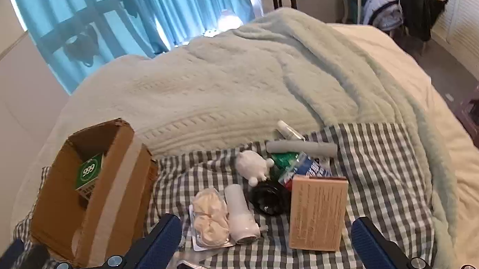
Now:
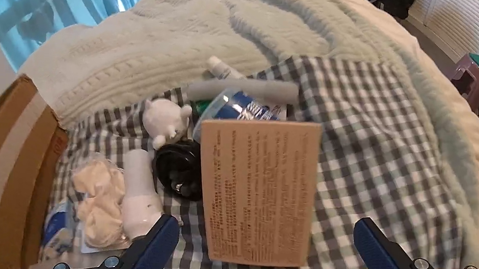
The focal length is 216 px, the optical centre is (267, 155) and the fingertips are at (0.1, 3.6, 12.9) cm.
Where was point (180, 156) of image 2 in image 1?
[267, 189]
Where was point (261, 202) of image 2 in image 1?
[319, 217]
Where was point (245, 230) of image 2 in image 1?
[310, 231]
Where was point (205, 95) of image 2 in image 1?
[278, 150]
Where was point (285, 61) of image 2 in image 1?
[329, 128]
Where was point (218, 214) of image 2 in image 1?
[297, 223]
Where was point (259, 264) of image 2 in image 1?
[315, 249]
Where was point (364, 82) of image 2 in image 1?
[380, 139]
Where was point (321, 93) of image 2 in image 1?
[351, 151]
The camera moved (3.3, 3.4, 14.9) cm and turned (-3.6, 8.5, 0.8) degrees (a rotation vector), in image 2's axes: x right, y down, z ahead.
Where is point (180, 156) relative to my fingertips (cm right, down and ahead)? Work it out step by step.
Match in image 1: (267, 189)
Lens distortion: too large to triangulate
Depth by eye ≈ 17.7 cm
Right of the camera ≈ -7.6 cm
Down from the camera ≈ 0.0 cm
Offset = (right, down, depth) − fingertips = (-7.6, 0.0, 17.7) − (0.1, 3.6, 12.9) = (-7.7, -3.6, 4.8) cm
Is that point where the fingertips would close? no
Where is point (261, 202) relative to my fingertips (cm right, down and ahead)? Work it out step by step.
Match in image 1: (319, 217)
Lens distortion: too large to triangulate
Depth by eye ≈ 13.3 cm
Right of the camera = (x − centre x) × depth ÷ focal length = (261 − 267) × 13.3 ÷ 216 = -0.4 cm
Down from the camera = (y − centre y) × depth ÷ focal length = (202 − 155) × 13.3 ÷ 216 = 2.9 cm
Offset = (right, down, depth) − fingertips = (-0.4, 2.9, 13.3) − (0.1, 3.6, 12.9) = (-0.5, -0.7, 0.4) cm
Is that point where the fingertips would close? maybe
